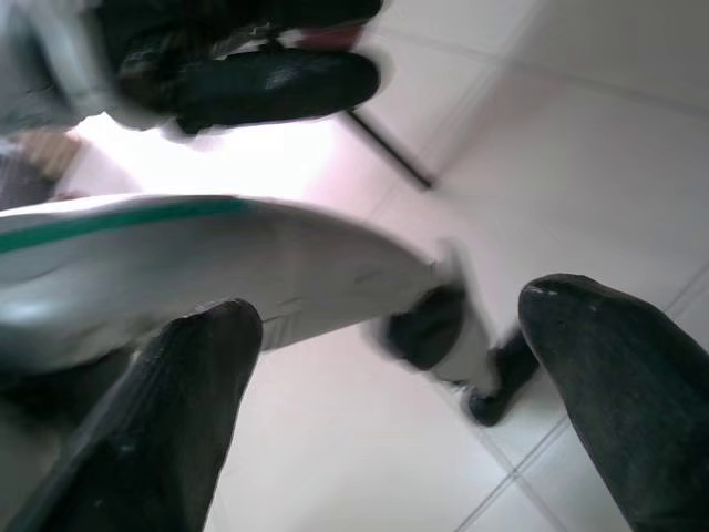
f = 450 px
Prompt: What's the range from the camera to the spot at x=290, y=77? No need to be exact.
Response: approximately 14 centimeters

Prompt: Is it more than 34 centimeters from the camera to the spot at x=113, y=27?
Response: no

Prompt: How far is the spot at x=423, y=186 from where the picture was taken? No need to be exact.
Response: approximately 90 centimeters

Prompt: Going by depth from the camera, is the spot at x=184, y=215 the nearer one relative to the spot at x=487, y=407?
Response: yes

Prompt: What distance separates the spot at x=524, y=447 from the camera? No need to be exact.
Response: approximately 63 centimeters

